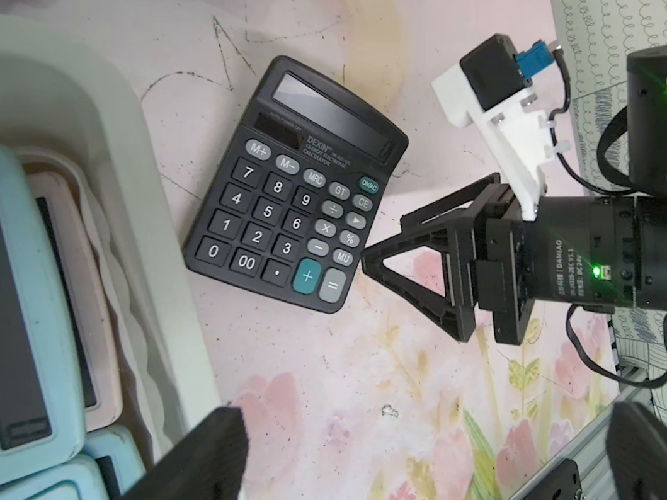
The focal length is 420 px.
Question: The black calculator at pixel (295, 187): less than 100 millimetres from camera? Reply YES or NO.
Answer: NO.

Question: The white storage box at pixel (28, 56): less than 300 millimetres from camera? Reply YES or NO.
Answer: YES.

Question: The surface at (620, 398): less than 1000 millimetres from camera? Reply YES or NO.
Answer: YES.

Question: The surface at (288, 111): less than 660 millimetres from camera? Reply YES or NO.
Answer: YES.

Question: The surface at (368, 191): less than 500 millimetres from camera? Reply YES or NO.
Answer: YES.

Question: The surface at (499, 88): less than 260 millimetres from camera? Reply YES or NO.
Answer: YES.

